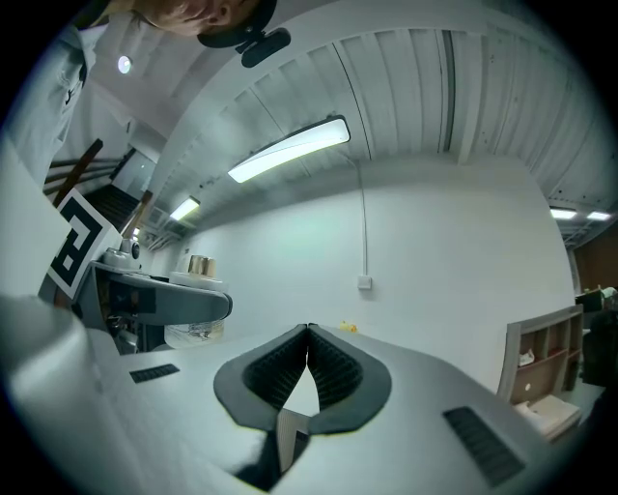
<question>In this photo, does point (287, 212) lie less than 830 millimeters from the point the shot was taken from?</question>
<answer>No.</answer>
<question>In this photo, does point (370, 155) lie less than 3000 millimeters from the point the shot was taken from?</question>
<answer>Yes.</answer>
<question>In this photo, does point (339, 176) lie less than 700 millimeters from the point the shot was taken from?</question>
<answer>No.</answer>
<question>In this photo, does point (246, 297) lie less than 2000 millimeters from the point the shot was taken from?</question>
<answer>Yes.</answer>
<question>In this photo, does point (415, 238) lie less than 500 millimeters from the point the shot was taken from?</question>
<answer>No.</answer>
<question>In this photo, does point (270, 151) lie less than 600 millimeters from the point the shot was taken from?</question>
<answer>No.</answer>
